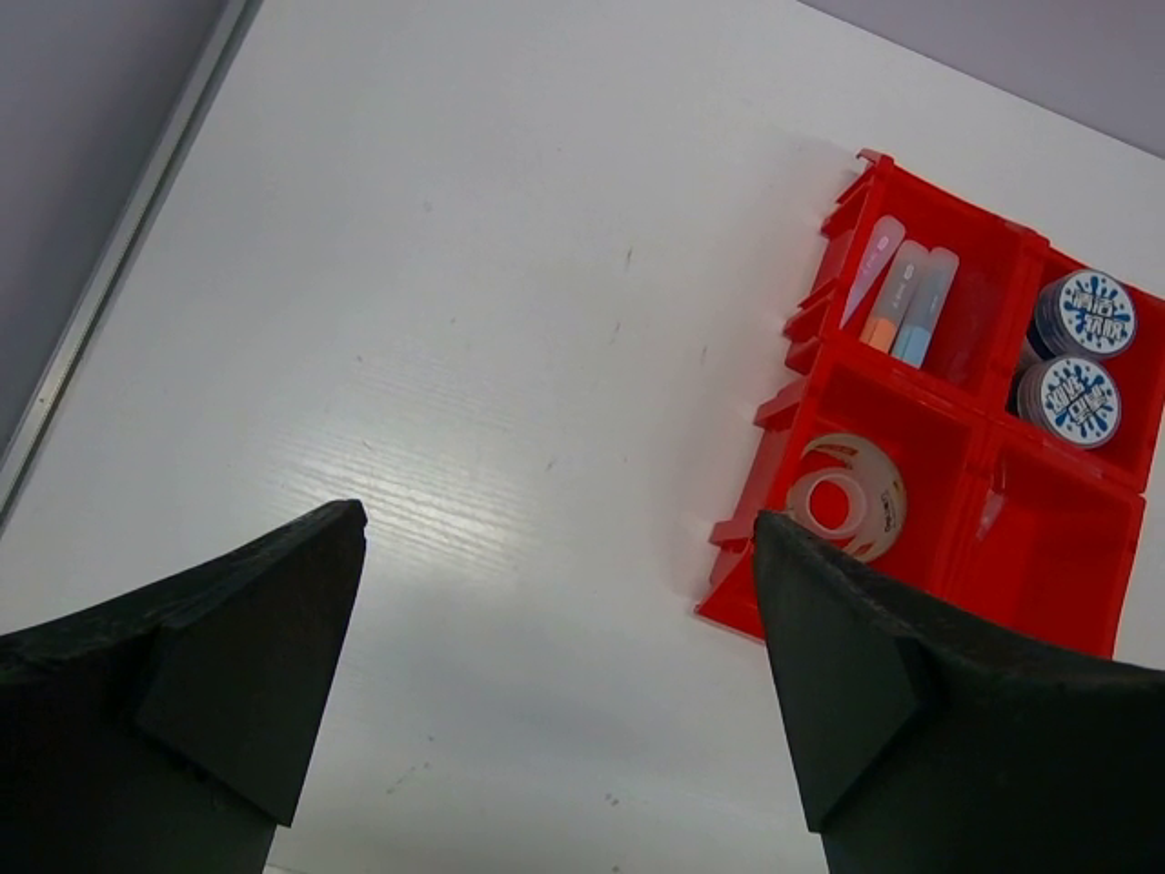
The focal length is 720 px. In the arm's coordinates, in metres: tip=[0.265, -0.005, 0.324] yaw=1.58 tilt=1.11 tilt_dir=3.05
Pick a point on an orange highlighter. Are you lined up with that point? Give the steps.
Orange highlighter: pixel (887, 314)
Going straight down, the gripper lands at: (474, 575)
Gap right in the image ≈ 0.290 m
Gap up in the image ≈ 0.189 m
Image right, in the arm's axes = (cos(yaw), sin(yaw)) = (cos(1.58), sin(1.58)) = (-0.009, 1.000)
Image up, in the arm's axes = (-sin(yaw), cos(yaw)) = (-1.000, -0.009)
Move = gap right · image right + gap up · image up = 0.290 · (-0.009, 1.000) + 0.189 · (-1.000, -0.009) = (-0.192, 0.288) m
Goal = tip + move = (0.265, -0.005) + (-0.192, 0.288) = (0.073, 0.283) m
Distance to move = √((-0.192)² + 0.288²) = 0.346 m
Lined up (within 0.02 m)? 0.346 ≥ 0.02, so no
